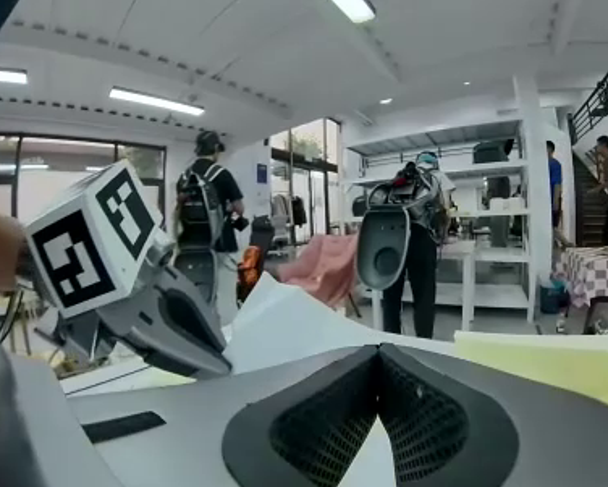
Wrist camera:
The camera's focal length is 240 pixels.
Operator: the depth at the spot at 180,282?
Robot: 0.23 meters
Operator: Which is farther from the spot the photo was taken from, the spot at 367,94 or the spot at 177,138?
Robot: the spot at 177,138
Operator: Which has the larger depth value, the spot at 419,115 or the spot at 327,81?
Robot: the spot at 419,115
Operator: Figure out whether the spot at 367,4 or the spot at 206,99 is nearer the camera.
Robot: the spot at 367,4
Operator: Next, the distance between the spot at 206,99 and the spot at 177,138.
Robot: 1.42 meters
